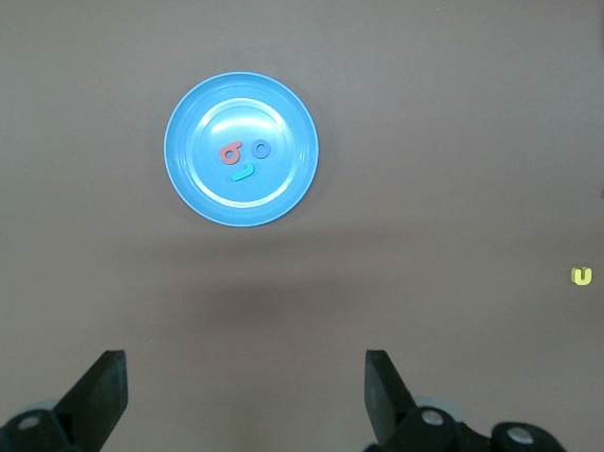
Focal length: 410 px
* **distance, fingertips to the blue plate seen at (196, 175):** 39.7 cm.
